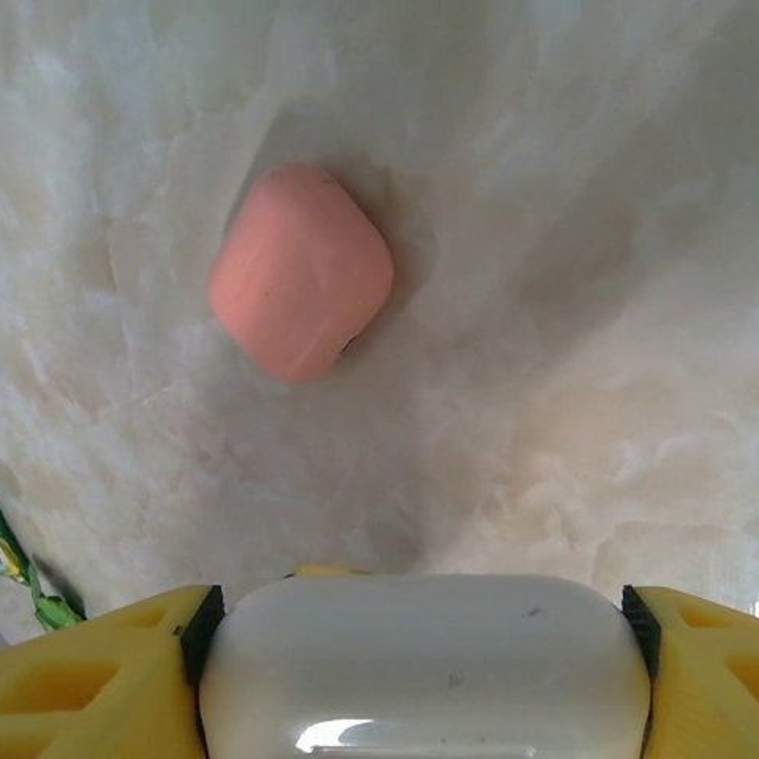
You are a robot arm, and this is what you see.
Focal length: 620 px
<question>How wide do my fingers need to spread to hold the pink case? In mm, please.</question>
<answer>42</answer>
